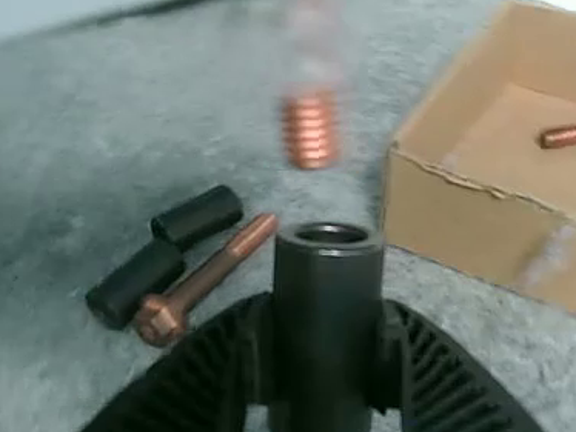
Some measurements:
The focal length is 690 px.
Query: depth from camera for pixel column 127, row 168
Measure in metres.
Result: Around 0.327 metres.
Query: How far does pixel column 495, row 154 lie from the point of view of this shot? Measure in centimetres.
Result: Its depth is about 32.5 centimetres.
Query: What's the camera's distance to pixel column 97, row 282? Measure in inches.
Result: The depth is 10.9 inches.
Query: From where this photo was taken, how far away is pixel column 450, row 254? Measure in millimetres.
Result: Close to 268 millimetres.
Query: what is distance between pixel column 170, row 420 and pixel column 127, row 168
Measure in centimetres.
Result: That's roughly 24.4 centimetres.
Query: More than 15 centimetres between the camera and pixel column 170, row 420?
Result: no
